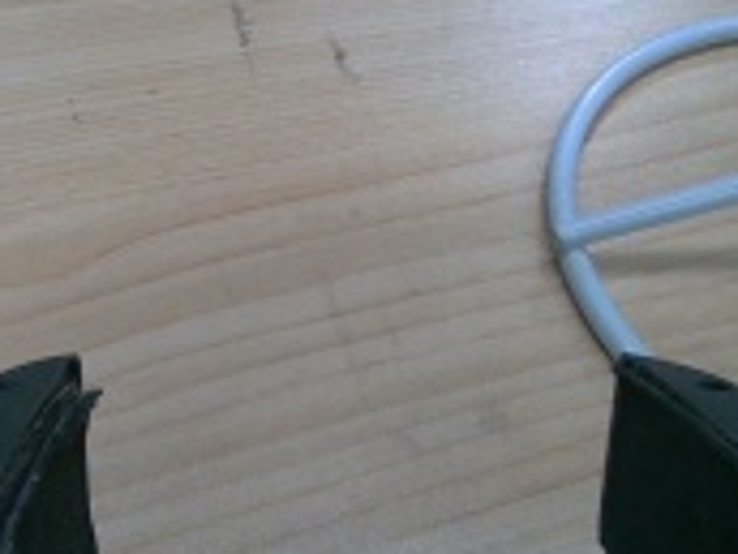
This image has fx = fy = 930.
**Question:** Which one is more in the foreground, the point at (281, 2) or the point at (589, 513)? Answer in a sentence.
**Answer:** Between the point at (281, 2) and the point at (589, 513), the lens is nearest to the point at (589, 513).

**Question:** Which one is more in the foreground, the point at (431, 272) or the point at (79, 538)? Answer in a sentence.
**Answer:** Between the point at (431, 272) and the point at (79, 538), the lens is nearest to the point at (79, 538).

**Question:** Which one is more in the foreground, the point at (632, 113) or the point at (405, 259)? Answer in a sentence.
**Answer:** Between the point at (632, 113) and the point at (405, 259), the lens is nearest to the point at (405, 259).

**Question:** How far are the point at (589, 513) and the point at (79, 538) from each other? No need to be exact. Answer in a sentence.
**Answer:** The real-world distance between the point at (589, 513) and the point at (79, 538) is approximately 9 cm.

